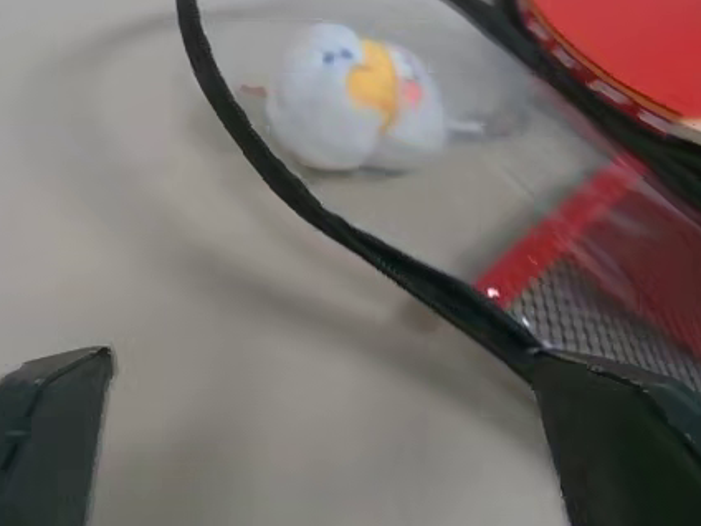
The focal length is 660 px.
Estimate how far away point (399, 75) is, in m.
0.221
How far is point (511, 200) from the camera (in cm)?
24.3
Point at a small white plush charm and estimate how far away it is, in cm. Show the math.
Location: (352, 100)
Edge pixels: (336, 169), (385, 44)
Size in pixels = sqrt((385 - 336)^2 + (169 - 44)^2) = 134 px
Physical size: about 4.6 cm
Depth = focal length * physical size / size in pixels = 660 * 4.6 / 134 = 22.7 cm
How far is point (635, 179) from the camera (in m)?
0.247
